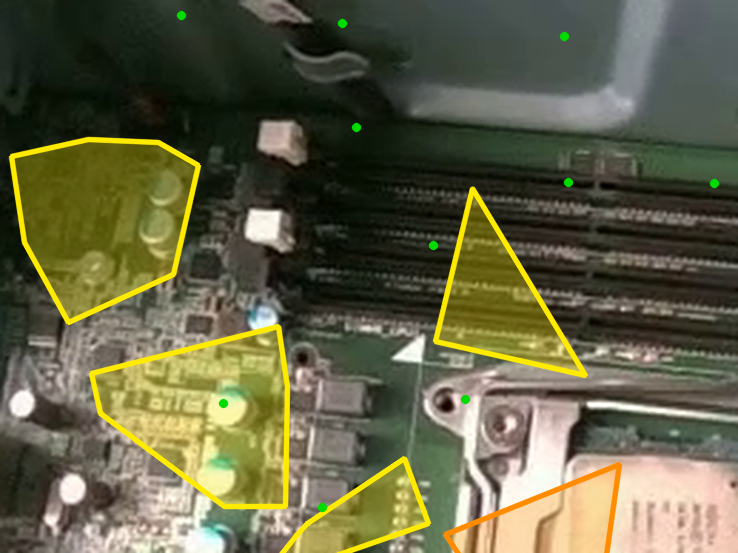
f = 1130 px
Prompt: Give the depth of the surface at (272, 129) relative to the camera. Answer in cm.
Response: 24.3 centimetres.

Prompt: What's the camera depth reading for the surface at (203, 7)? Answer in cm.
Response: 22.6 centimetres.

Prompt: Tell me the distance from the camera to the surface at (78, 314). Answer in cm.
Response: 25.6 centimetres.

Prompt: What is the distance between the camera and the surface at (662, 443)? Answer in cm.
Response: 22.8 centimetres.

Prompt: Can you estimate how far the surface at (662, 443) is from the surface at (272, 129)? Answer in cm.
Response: 10.5 centimetres.

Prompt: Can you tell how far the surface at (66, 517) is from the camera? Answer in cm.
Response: 24.1 centimetres.

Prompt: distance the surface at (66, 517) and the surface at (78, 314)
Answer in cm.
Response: 4.5 centimetres.

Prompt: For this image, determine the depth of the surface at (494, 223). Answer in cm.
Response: 24.7 centimetres.

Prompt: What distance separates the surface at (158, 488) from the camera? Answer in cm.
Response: 24.2 centimetres.

